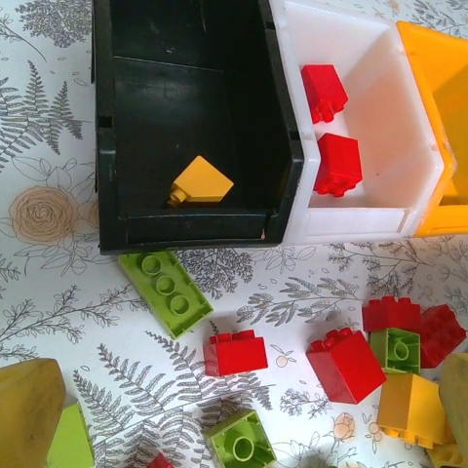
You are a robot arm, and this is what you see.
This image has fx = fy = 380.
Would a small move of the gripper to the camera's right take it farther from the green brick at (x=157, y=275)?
yes
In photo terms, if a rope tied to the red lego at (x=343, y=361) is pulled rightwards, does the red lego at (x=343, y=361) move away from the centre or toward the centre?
away from the centre
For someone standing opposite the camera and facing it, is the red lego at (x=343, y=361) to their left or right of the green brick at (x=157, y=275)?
left
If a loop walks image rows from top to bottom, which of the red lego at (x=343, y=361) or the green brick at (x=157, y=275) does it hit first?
the green brick
